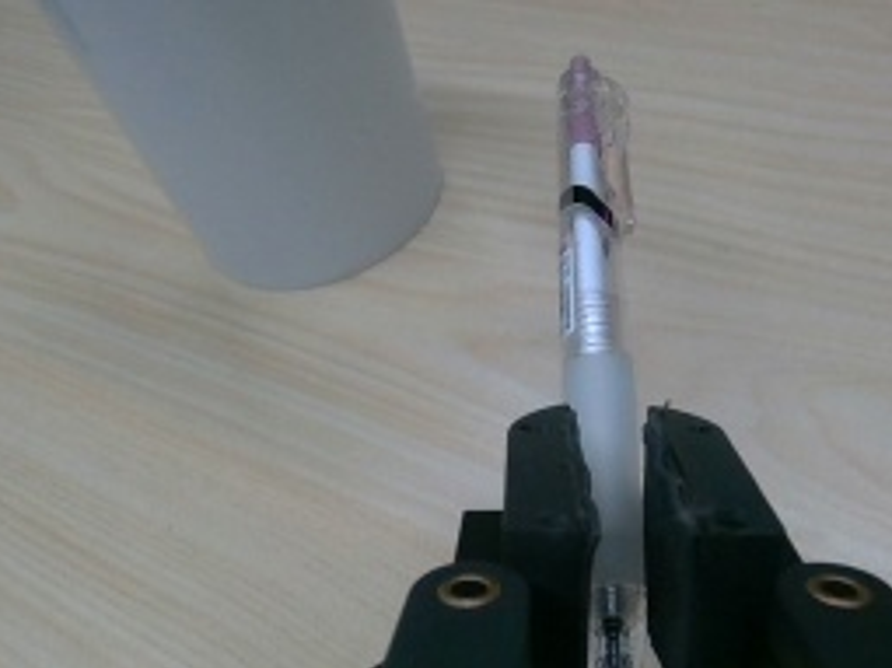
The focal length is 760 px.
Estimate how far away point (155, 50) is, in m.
0.168
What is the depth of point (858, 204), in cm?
21.6
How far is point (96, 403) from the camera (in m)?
0.213
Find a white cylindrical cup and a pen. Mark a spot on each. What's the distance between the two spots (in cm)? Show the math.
White cylindrical cup: at (257, 89), depth: about 18.0 cm
Pen: at (596, 215), depth: about 14.3 cm
Gap across the image: about 8.8 cm
Depth gap = 18.0 - 14.3 = 3.7 cm
Straight-line distance = sqrt(gap across the image^2 + depth gap^2) = sqrt(8.8^2 + 3.7^2) = 9.5 cm
